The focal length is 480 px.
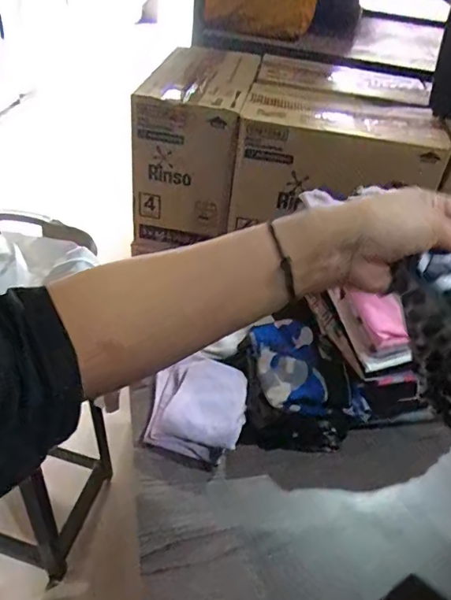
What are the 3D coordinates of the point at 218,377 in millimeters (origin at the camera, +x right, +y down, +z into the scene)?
(-11, 112, 695)

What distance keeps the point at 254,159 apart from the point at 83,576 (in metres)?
1.113

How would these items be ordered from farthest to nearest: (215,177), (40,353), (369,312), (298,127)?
(215,177) → (298,127) → (369,312) → (40,353)

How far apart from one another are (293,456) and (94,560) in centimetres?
86.5

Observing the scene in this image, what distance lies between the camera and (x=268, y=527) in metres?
0.601

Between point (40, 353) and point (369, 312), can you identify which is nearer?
point (40, 353)

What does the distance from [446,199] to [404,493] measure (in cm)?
47.4

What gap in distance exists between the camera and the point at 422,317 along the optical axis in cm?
32.6

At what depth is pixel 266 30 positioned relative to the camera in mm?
1325

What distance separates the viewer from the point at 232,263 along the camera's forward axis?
1.041 ft

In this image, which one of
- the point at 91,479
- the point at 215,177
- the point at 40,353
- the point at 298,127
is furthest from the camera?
the point at 91,479

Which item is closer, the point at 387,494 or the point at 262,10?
the point at 387,494

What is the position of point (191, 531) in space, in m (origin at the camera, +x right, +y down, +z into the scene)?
(-0.041, 0.283, 0.591)

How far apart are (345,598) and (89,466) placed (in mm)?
969

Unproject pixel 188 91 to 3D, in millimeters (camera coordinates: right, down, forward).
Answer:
(-78, -441, 1023)

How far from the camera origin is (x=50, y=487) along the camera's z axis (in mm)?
1322

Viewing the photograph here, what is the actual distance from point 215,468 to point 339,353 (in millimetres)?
247

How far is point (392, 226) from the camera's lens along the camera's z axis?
30.3 centimetres

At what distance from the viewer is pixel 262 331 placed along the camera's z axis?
2.528ft

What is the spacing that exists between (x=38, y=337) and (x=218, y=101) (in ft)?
2.533

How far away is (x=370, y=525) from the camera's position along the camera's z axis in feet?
2.049

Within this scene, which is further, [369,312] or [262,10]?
[262,10]

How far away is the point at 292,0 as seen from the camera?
1292 millimetres
